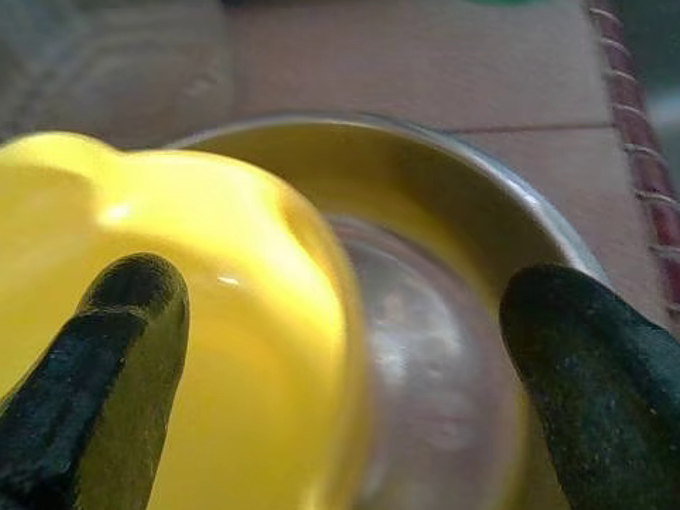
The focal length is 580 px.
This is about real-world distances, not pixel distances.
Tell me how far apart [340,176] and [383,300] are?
4.0 cm

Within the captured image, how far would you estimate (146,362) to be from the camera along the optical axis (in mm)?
74

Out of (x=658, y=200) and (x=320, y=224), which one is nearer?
(x=320, y=224)

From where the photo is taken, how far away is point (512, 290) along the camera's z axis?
0.098 metres

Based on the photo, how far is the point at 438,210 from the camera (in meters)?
0.162

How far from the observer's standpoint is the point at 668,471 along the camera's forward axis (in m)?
0.062

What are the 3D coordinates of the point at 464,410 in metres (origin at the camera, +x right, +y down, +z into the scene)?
(0.031, 0.039, 0.144)

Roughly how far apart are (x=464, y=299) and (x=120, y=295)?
0.104 meters

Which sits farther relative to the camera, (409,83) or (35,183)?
(409,83)

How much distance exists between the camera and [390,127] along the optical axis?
159 millimetres

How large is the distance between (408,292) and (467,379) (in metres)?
0.032

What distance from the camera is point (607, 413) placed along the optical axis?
72 mm

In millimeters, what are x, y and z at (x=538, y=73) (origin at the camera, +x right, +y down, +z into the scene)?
(74, -68, 216)

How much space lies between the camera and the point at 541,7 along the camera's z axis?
0.238m

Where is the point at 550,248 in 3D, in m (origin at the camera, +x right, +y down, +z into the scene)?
(0.051, -0.001, 0.140)

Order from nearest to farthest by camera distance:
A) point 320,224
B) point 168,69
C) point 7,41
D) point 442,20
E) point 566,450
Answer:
point 566,450 < point 320,224 < point 7,41 < point 168,69 < point 442,20

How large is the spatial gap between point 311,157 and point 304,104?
6.2cm

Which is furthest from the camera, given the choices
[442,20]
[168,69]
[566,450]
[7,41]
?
[442,20]

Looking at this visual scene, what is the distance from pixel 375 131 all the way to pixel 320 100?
2.88 inches

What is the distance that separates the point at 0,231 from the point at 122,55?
8.1 centimetres

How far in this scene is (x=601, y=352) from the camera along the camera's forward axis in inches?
2.89

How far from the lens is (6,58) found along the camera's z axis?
17.6 cm
